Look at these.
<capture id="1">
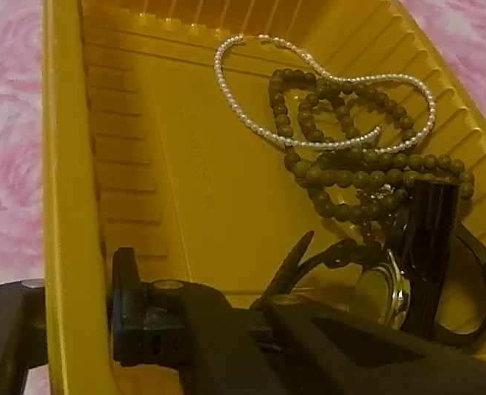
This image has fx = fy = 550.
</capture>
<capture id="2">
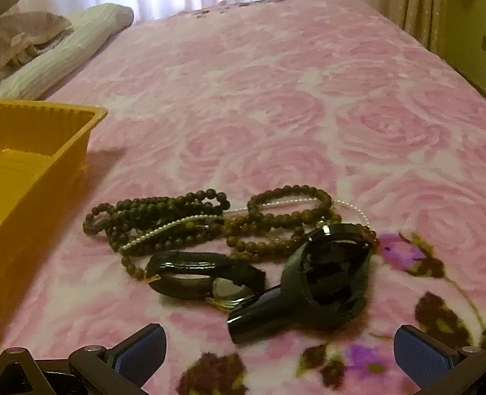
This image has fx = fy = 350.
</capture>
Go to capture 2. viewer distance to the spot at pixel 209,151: 35.6 centimetres
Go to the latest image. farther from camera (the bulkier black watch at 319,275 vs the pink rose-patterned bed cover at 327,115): the pink rose-patterned bed cover
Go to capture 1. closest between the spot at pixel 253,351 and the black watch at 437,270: the spot at pixel 253,351
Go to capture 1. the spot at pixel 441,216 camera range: 20.5 centimetres
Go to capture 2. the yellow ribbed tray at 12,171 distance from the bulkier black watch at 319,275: 37.0 centimetres
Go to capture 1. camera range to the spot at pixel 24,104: 32.9 centimetres
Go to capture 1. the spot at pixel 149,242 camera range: 20.4 centimetres
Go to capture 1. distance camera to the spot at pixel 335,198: 25.2 centimetres
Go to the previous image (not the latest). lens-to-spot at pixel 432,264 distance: 20.0 centimetres
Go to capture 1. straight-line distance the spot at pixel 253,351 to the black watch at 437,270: 13.8 centimetres
